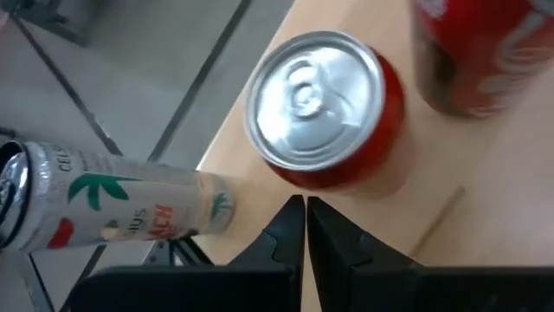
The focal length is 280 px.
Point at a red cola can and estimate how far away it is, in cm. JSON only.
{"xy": [325, 116], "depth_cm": 13.0}
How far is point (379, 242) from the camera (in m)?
0.068
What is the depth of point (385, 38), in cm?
21.9
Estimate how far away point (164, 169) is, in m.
0.198
